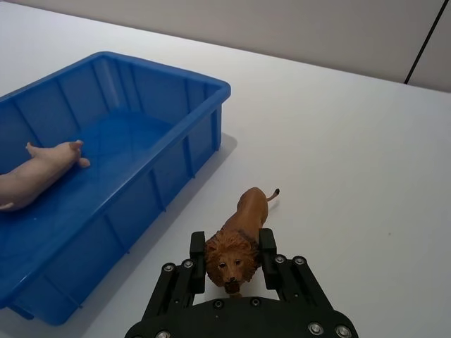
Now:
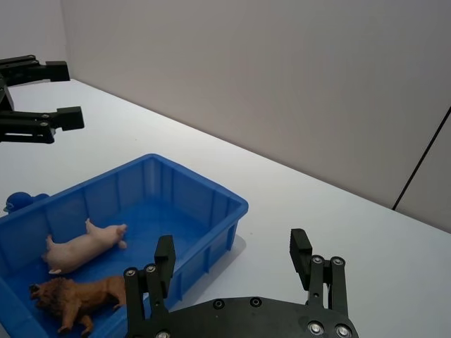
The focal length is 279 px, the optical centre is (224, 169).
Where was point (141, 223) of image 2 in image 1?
[107, 139]
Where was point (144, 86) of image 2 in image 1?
out of view
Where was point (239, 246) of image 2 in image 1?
[229, 146]
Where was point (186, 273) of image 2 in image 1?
[163, 175]
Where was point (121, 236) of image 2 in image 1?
[79, 153]
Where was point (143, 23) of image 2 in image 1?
out of view
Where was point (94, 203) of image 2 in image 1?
[38, 120]
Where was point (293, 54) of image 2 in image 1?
out of view
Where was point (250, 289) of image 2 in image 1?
[247, 187]
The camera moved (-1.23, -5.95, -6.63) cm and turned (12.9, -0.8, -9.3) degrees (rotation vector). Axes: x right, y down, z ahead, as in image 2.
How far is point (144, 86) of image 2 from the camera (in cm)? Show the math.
Same point in image 1: out of view, so can't triangulate
Depth by eye ≈ 73.0 cm
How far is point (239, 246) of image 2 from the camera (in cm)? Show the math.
Same point in image 1: (229, 146)
Lens distortion: small
With the camera's turn undone = (229, 146) rotated by (-12.9, 0.8, 9.3) degrees = (231, 210)
Shift in y = 210 - 246 = -36 px
Pixels from centre = 210 - 169 = 41 px
Depth = (focal length · move down - pixels from centre · move ahead) / shift = (279 · (-5.95) - 41 · (-6.63)) / (-36) = (-1660.05 - (-271.83)) / (-36) = -1388.22 / (-36) = 38.6 cm
